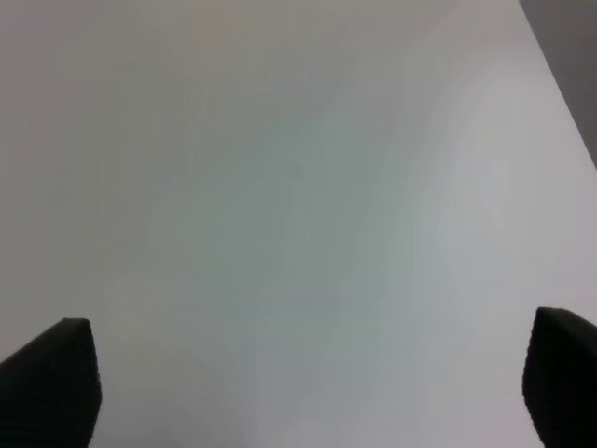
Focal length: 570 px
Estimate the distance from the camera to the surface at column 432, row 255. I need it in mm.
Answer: about 374 mm
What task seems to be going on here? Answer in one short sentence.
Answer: No clear task can be made out, as nothing is being held or handled in view.
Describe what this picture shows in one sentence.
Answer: A blurry, plain pale grey surface fills most of the view, with a dark gripper finger at each lower side and a darker grey strip at the upper right.
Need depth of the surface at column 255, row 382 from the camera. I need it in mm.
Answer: about 312 mm
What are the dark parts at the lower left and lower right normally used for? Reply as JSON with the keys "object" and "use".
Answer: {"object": "gripper fingers", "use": "grasping and holding things"}
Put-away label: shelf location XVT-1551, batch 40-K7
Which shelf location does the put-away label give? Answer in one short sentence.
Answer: The label gives shelf location XVT-1551.
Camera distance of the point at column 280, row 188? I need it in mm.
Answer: about 385 mm
